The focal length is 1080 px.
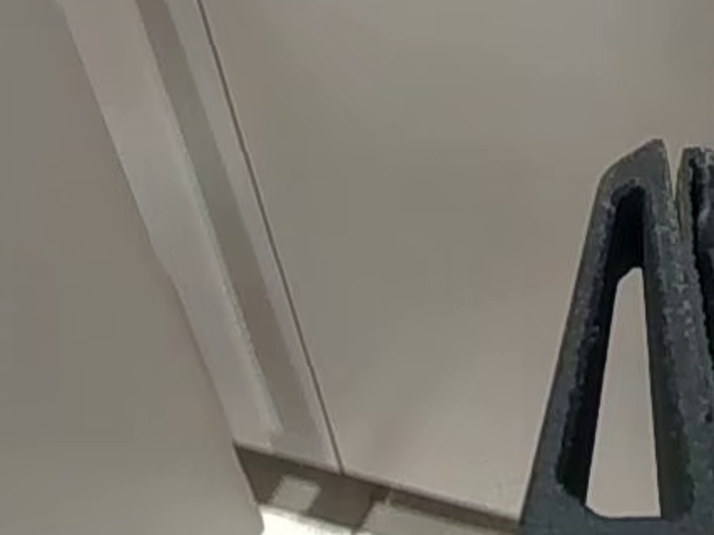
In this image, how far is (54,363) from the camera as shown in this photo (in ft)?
2.164

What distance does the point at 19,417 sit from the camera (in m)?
0.646

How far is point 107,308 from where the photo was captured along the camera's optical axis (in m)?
0.689

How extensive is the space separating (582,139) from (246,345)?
0.375 metres

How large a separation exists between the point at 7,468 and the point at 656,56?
0.414m

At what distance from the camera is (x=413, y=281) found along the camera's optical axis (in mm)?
727

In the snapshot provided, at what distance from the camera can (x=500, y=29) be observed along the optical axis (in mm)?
556

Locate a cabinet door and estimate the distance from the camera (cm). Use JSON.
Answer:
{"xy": [462, 37], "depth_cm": 57.3}

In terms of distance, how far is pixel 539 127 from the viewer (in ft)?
1.932

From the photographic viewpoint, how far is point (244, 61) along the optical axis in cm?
66.0

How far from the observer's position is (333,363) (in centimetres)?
83.6

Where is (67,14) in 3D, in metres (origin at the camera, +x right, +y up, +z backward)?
(-0.169, 0.154, -0.701)

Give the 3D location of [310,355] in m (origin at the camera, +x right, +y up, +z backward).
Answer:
(-0.030, -0.065, -0.843)

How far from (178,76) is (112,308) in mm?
145
